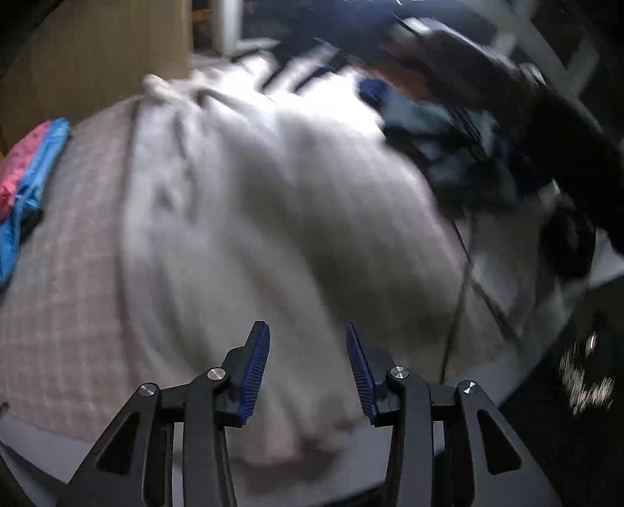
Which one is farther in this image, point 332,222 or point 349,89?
point 349,89

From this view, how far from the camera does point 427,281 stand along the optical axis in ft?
0.705

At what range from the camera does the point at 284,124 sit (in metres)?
0.277

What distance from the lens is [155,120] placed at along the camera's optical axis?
0.883 ft

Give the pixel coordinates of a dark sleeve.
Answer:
(546, 117)

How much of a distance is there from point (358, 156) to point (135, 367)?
1.066 ft

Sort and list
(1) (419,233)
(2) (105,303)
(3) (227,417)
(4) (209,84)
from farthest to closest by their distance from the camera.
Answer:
(4) (209,84) > (1) (419,233) > (2) (105,303) > (3) (227,417)

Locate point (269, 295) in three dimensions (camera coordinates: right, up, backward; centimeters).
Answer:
(-3.2, -2.6, -19.3)

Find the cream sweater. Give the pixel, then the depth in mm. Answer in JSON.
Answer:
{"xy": [273, 218], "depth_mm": 220}

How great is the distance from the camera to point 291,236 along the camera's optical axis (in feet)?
0.707

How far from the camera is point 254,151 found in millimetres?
252

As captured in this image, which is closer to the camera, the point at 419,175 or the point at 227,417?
the point at 227,417

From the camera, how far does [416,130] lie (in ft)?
0.820

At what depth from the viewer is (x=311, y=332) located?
18.6 centimetres

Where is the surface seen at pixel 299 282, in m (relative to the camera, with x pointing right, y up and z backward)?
(-0.008, -0.016, -0.201)

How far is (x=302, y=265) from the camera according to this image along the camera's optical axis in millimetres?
206

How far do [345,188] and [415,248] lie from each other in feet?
0.318

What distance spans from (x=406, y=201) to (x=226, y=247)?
0.647 ft

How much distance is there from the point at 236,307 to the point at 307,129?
23.5cm
